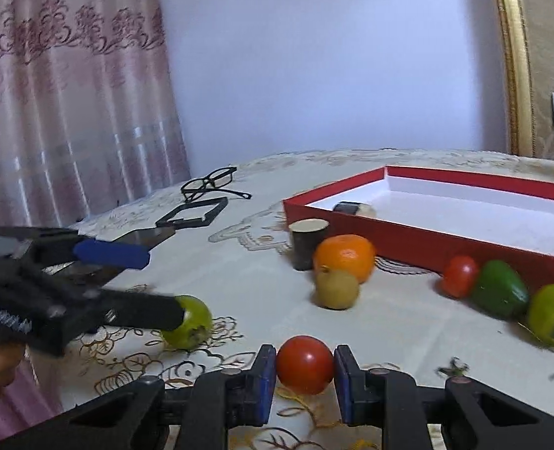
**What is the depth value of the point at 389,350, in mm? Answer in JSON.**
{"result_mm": 185}

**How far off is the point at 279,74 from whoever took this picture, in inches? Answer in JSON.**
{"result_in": 47.7}

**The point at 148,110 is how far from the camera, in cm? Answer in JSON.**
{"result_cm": 141.0}

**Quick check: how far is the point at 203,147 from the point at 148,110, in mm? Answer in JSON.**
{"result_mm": 282}

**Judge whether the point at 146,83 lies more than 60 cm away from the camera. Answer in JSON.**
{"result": true}

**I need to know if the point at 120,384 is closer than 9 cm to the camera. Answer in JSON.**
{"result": false}

